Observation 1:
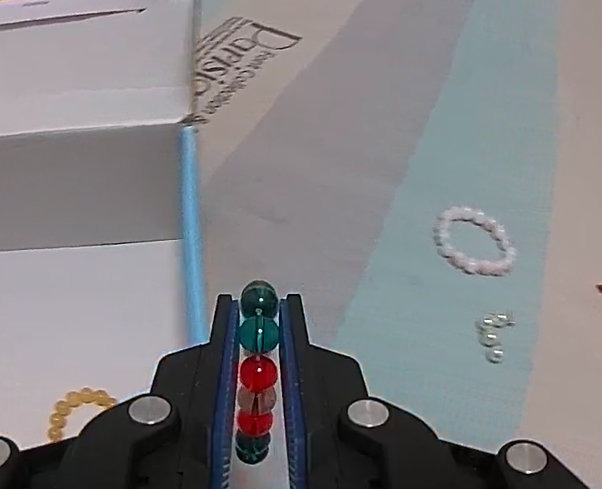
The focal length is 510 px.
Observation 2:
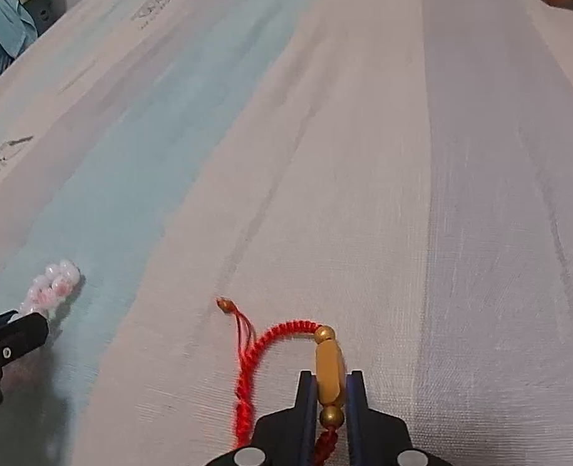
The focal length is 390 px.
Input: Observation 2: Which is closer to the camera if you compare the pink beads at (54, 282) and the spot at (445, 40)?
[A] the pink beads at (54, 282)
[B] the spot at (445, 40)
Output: [A] the pink beads at (54, 282)
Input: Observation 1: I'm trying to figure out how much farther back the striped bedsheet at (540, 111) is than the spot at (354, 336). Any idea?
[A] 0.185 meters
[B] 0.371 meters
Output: [A] 0.185 meters
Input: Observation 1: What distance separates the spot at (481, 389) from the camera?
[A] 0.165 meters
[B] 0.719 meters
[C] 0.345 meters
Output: [C] 0.345 meters
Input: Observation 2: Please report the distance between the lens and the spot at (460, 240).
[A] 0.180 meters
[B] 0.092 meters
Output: [A] 0.180 meters
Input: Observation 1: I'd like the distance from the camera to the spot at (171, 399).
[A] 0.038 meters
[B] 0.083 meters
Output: [B] 0.083 meters
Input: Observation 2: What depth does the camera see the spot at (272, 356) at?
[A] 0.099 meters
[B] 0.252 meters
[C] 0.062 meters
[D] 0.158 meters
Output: [D] 0.158 meters
